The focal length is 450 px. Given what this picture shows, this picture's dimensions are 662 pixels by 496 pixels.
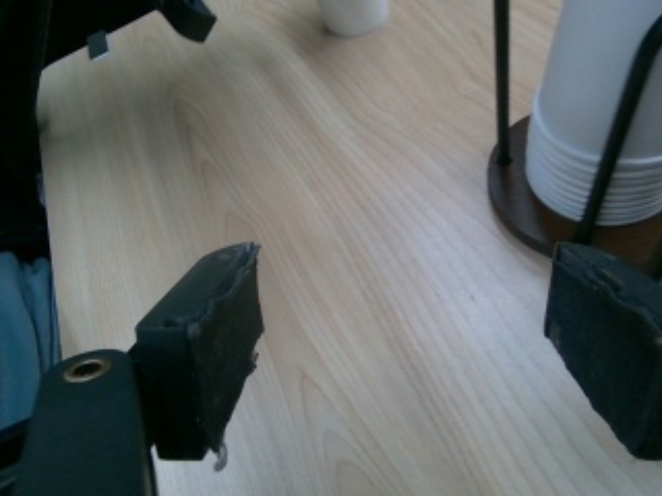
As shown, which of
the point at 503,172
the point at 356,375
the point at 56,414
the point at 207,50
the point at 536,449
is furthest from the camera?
the point at 207,50

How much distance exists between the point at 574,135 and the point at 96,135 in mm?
374

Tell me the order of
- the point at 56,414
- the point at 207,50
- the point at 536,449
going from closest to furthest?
the point at 56,414 → the point at 536,449 → the point at 207,50

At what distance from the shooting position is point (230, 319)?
0.083 metres

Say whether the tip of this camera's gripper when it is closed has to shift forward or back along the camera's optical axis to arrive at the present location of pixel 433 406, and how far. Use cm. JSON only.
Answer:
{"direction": "forward", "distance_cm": 9.2}

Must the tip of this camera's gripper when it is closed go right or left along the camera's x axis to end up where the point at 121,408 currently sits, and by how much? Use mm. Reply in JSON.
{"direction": "left", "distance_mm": 46}

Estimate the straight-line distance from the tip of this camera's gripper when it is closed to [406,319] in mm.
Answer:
123

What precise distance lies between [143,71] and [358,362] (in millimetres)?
356

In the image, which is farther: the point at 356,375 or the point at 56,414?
the point at 356,375

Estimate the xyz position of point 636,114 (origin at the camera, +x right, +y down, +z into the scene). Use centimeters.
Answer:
(11.4, -5.0, 15.9)

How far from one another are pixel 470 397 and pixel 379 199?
0.420ft

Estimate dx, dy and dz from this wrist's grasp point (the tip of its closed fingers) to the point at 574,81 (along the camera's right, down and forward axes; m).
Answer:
(0.077, -0.074, 0.057)

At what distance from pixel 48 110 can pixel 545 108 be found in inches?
17.37

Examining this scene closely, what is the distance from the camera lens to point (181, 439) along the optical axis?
0.240 ft

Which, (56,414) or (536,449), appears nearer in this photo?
(56,414)

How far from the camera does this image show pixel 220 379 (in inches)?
3.09

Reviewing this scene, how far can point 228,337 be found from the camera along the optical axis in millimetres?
82

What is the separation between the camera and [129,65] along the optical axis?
0.444m

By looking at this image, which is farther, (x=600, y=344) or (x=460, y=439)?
(x=460, y=439)

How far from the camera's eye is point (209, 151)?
0.343 meters

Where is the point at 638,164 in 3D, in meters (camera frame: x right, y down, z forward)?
(0.125, -0.034, 0.173)

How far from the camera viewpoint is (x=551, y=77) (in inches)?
7.18

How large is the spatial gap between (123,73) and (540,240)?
40.8 centimetres

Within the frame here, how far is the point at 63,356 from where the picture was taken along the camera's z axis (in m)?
0.283

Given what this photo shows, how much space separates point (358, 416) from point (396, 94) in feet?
0.728

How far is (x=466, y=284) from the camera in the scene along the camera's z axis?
229 mm

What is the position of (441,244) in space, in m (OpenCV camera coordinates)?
(0.062, -0.002, 0.246)
